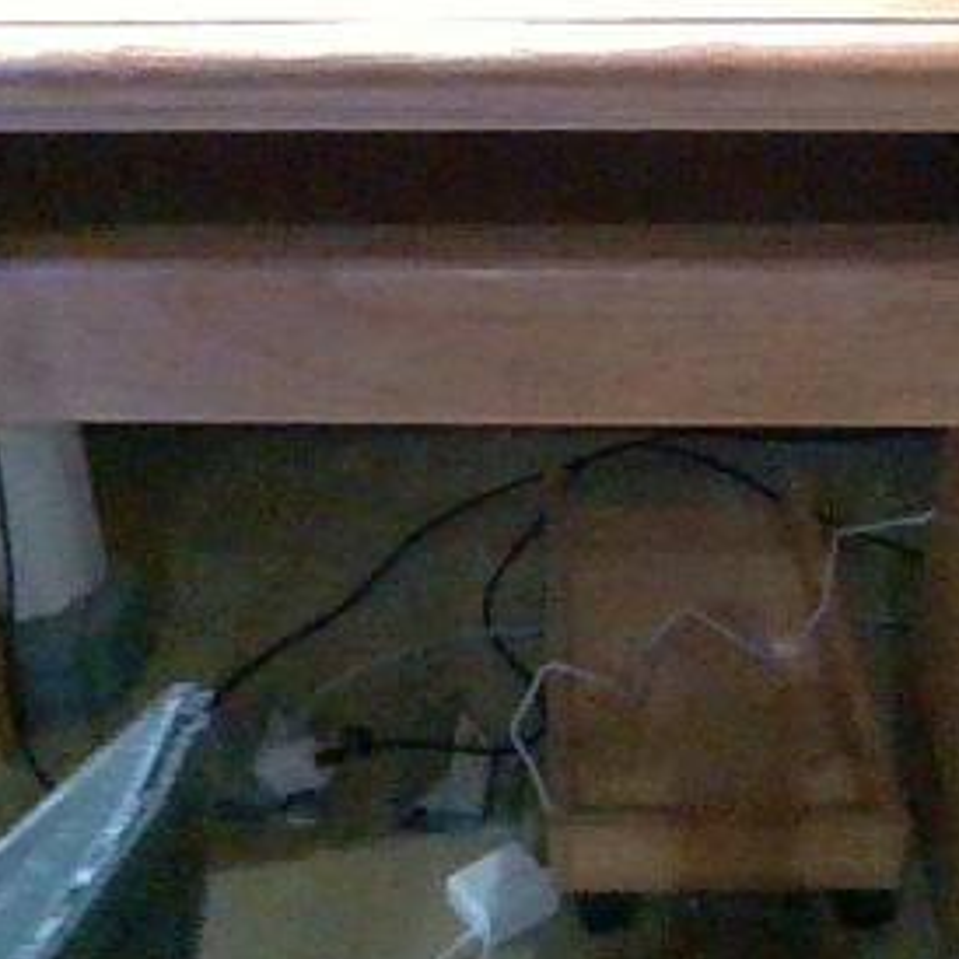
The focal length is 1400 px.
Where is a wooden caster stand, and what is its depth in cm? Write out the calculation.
Location: (722, 771)
Edges: (550, 715), (875, 711)
Apparent size = √((875 − 550)² + (715 − 711)²) = 325 px
Physical size ≈ 23.7 cm
Depth = focal length × physical size ÷ apparent size = 1400 × 23.7 ÷ 325 = 102.1 cm
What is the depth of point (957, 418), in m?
0.365
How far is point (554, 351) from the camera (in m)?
0.359
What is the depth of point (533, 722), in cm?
113.2
